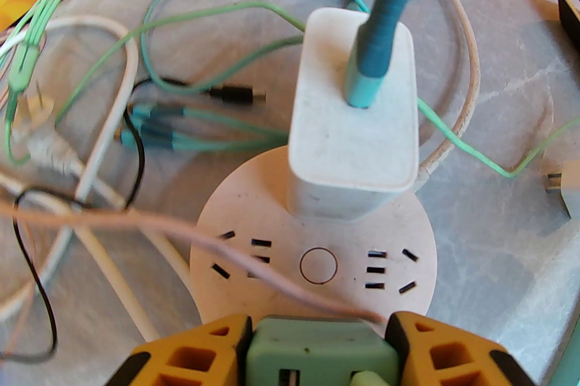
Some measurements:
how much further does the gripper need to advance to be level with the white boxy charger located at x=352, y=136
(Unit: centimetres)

Estimated 1.0 centimetres.

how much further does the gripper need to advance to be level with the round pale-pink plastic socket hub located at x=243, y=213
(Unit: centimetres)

Estimated 4.0 centimetres.

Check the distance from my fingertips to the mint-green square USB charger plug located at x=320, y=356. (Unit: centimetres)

2.7 centimetres in a straight line.

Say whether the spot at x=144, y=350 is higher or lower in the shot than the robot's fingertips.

The spot at x=144, y=350 is lower in the shot.

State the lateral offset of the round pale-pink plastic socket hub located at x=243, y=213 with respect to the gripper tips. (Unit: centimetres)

1.9 centimetres to the left, more or less.

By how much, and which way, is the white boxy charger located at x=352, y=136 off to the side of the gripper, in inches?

Roughly 0.6 inches to the right.

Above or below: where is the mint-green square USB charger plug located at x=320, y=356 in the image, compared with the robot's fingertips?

The mint-green square USB charger plug located at x=320, y=356 appears below the robot's fingertips in the image.

